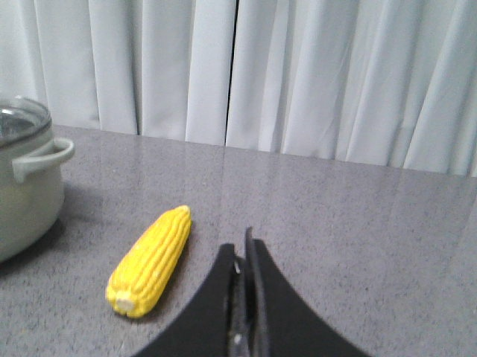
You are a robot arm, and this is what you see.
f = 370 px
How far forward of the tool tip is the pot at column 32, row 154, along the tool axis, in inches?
10.1 in
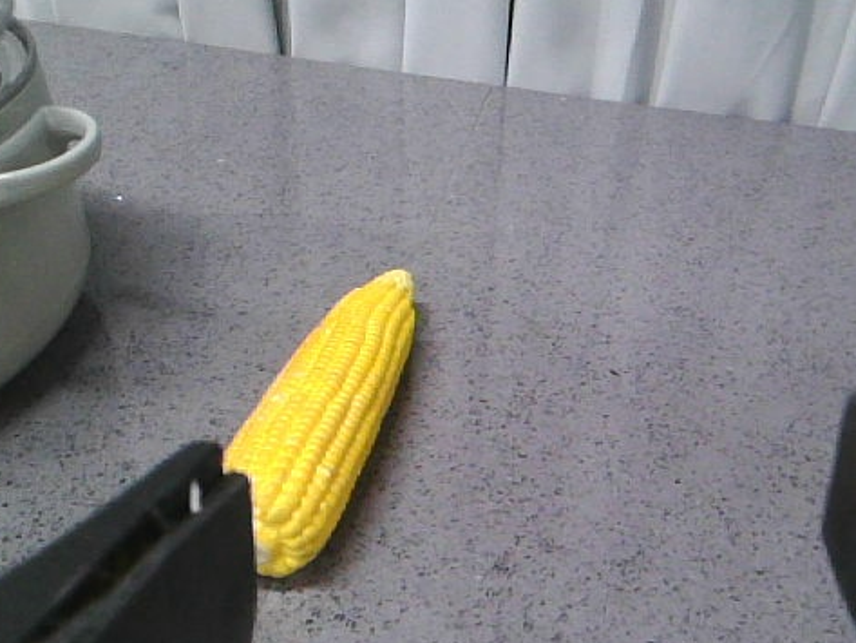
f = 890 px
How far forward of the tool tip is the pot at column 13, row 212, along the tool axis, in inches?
9.5 in
